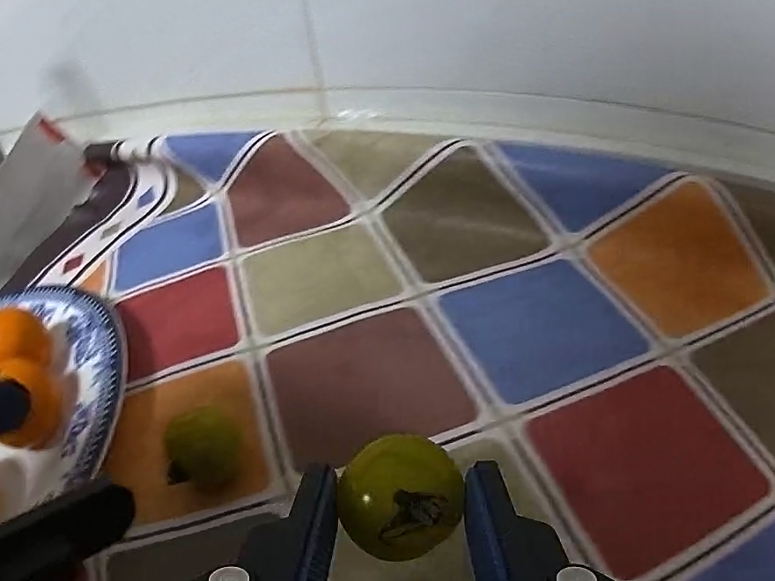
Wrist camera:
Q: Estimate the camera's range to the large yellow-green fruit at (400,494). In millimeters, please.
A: It's about 111 mm away.
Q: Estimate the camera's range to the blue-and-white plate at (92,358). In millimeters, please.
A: It's about 221 mm away.
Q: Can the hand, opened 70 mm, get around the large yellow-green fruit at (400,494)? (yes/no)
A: yes
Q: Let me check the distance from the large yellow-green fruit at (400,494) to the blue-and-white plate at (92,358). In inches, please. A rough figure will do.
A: My estimate is 7 in.
